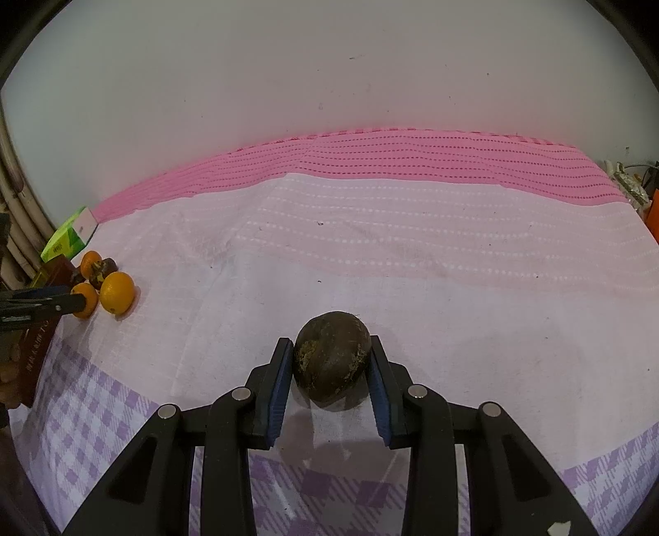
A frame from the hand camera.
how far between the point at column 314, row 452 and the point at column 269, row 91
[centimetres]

43.5 centimeters

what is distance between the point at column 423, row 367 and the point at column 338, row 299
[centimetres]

6.4 centimeters

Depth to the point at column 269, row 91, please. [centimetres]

30.8 centimeters

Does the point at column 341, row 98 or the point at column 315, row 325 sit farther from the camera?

The point at column 341, row 98

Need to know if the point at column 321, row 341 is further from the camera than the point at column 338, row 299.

No

